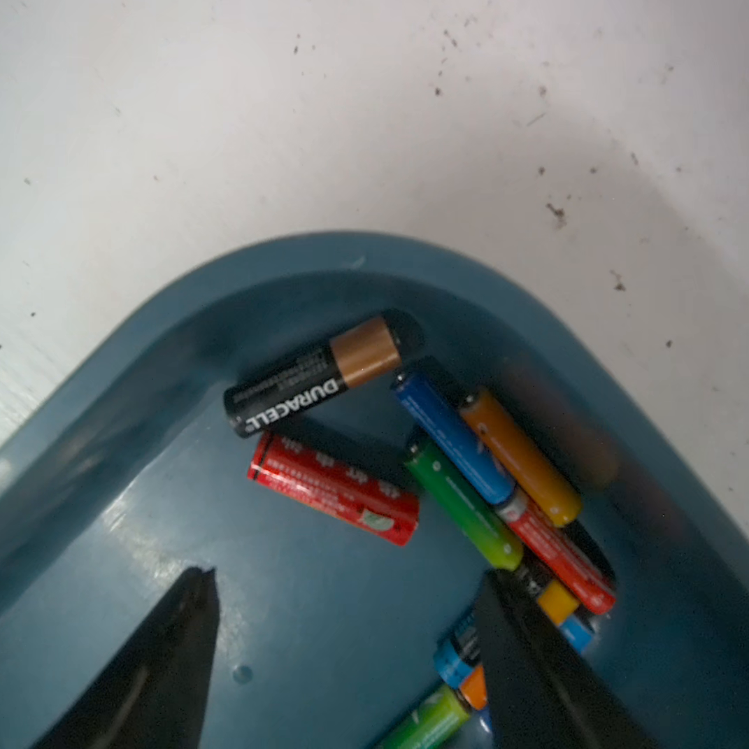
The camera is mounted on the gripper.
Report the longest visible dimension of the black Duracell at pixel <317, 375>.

approx. 5.0 cm

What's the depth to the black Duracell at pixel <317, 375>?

approx. 12.6 cm

